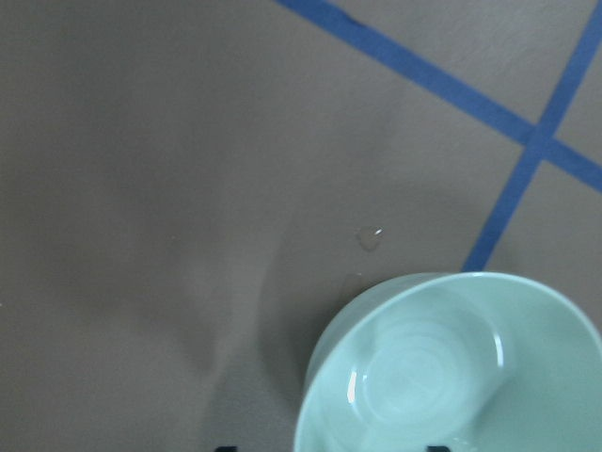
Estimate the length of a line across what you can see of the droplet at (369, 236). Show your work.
True size ≈ 1.1 cm
Endpoints: (369, 227), (369, 251)
Apparent size = 251 - 227 = 24 px
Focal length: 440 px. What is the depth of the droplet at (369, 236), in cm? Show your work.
Depth = focal length × true size / apparent size = 440 × 1.1 / 24 = 20.2 cm
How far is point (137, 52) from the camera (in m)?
0.165
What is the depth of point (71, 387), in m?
0.180
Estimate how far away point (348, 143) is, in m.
0.181
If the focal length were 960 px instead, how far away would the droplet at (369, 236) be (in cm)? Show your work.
Depth = focal length × true size / apparent size = 960 × 1.1 / 24 = 44.0 cm
